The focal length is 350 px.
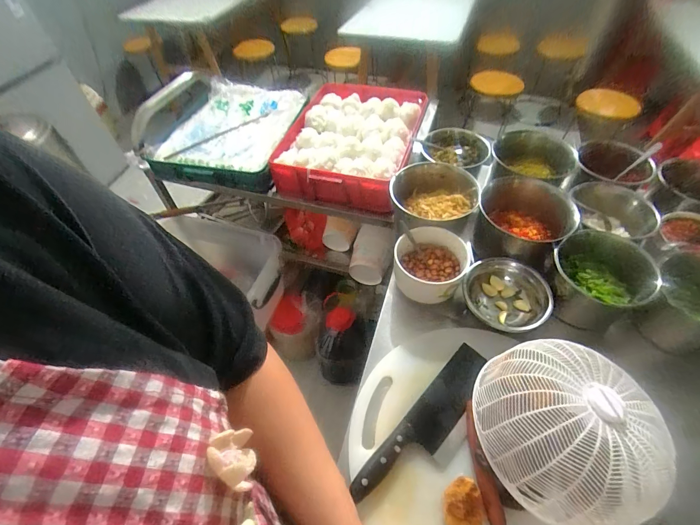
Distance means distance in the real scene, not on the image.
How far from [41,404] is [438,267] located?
60.9 cm

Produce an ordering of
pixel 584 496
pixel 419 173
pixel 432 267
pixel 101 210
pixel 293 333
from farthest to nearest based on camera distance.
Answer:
pixel 293 333
pixel 419 173
pixel 432 267
pixel 584 496
pixel 101 210

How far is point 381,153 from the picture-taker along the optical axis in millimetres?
965

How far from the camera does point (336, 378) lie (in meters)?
1.345

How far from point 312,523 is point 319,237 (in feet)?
2.980

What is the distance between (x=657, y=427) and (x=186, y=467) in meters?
0.541

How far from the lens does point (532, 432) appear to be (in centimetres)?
41.6

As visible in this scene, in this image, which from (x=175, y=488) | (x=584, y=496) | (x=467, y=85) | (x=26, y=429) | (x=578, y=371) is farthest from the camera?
(x=467, y=85)

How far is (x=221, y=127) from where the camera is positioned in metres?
1.194

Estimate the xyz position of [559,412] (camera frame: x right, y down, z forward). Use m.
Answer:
(0.250, 0.179, 0.413)

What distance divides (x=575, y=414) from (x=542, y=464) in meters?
0.069

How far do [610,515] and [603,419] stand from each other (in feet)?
0.336

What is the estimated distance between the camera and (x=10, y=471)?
0.408ft

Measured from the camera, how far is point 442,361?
59.2 centimetres

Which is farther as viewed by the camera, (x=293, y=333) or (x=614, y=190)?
(x=293, y=333)

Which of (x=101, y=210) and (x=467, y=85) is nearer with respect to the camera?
(x=101, y=210)

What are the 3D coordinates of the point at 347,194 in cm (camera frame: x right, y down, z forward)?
(-0.8, -18.1, 92.6)

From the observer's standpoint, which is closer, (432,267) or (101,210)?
(101,210)

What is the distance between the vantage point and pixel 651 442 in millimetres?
417

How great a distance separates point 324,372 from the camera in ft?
4.411

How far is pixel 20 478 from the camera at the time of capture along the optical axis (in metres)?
0.126

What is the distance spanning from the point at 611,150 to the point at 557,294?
41.3 cm

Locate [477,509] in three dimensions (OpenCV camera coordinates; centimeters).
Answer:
(16.0, 31.1, 43.6)
